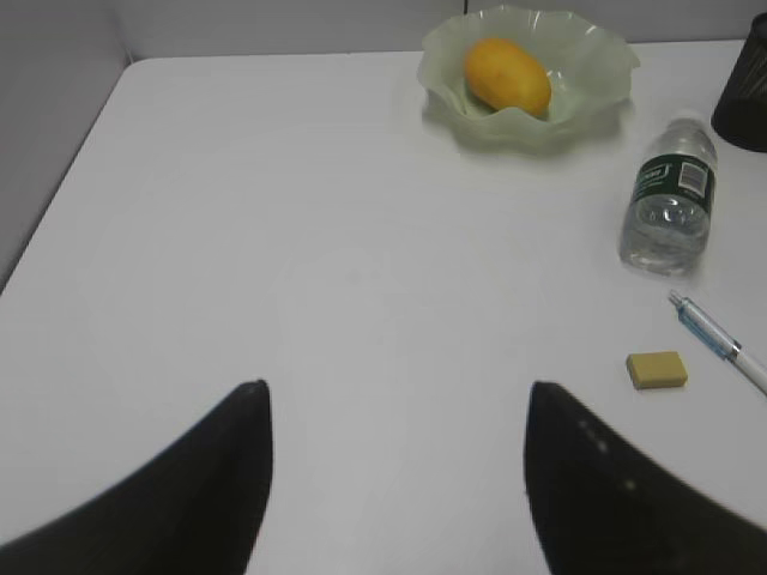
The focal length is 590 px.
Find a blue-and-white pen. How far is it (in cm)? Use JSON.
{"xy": [725, 346], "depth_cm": 40.3}
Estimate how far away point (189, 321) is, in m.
0.438
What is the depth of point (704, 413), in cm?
37.8
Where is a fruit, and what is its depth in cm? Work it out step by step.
Position in the image: (505, 77)
Edge pixels: (490, 105), (527, 53)
Apparent size = sqrt((527 - 490)^2 + (105 - 53)^2) = 64 px
Actual size ≈ 6.0 cm
Depth = focal length * actual size / apparent size = 590 * 6.0 / 64 = 55.3 cm
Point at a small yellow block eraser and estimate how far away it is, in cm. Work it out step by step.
Position in the image: (659, 370)
Edge pixels: (630, 372), (685, 368)
Apparent size = sqrt((685 - 630)^2 + (372 - 368)^2) = 55 px
Actual size ≈ 3.4 cm
Depth = focal length * actual size / apparent size = 590 * 3.4 / 55 = 36.5 cm
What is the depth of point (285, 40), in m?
0.687
